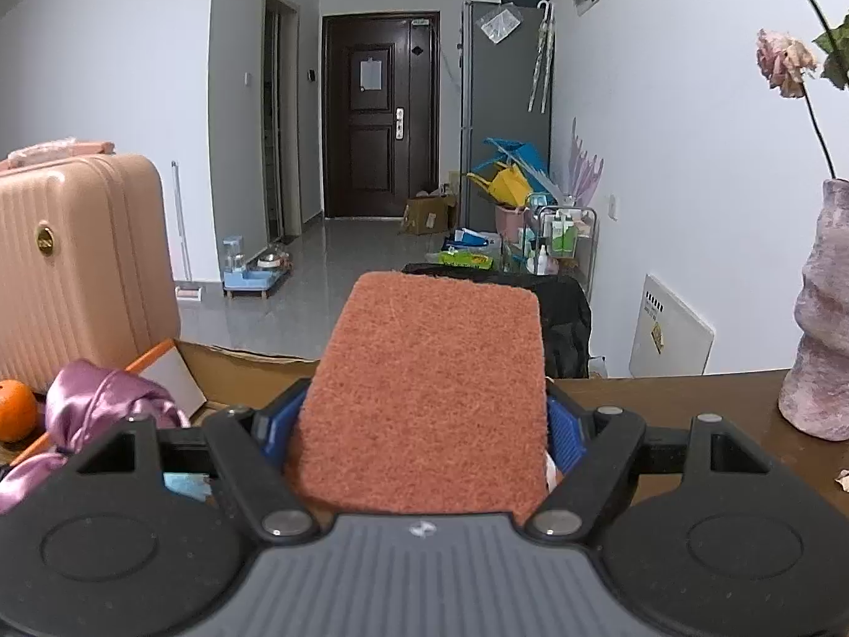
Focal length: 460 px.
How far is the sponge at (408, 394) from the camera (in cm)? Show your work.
Actual span: about 6.3 cm
Opposite edges: (310, 388), (545, 403)
Span in pixels = sqrt((545 - 310)^2 + (403 - 388)^2) = 235 px
Distance from the camera = focal length * actual span / span in pixels = 460 * 6.3 / 235 = 12.3 cm
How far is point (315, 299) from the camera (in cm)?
270.2
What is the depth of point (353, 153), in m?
4.491
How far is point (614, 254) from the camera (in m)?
1.593
